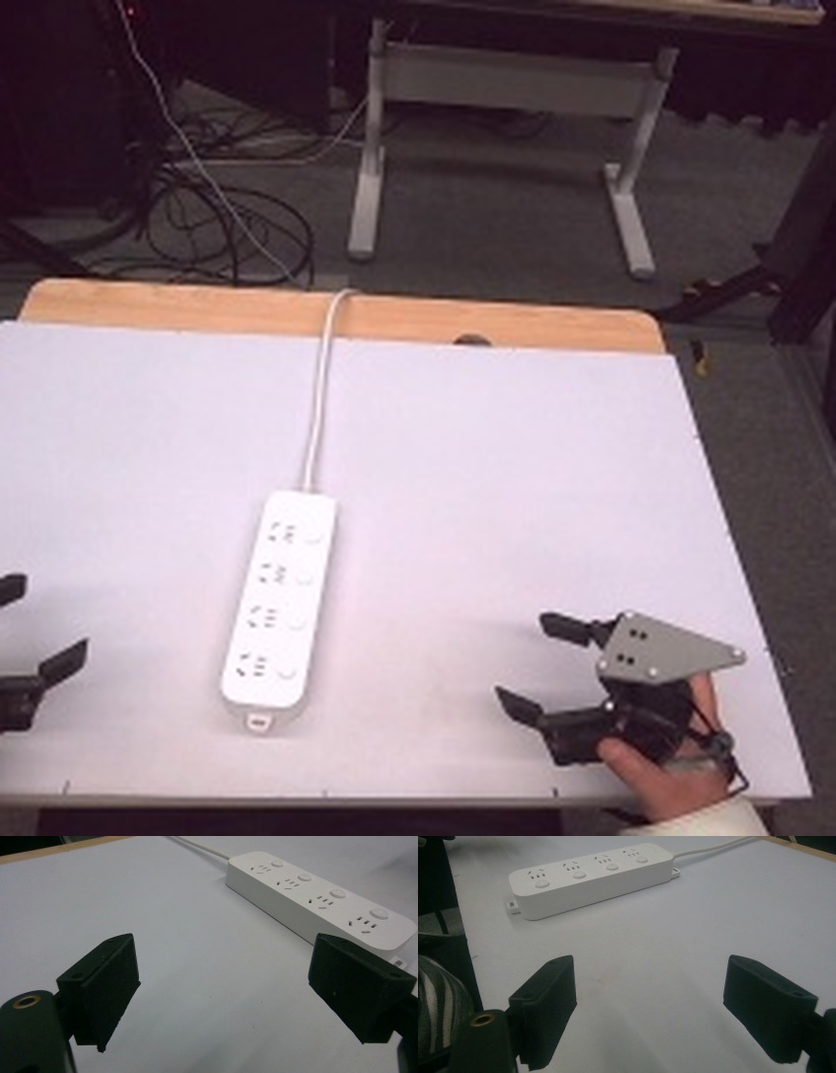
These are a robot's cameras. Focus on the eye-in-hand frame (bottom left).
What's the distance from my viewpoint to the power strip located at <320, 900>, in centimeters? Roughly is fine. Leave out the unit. 21
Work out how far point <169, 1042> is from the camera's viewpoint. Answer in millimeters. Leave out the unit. 141
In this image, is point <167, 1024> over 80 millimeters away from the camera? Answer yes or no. yes
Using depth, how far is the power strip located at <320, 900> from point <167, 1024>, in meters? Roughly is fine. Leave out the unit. 0.19
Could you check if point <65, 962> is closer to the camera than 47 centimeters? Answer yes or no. yes
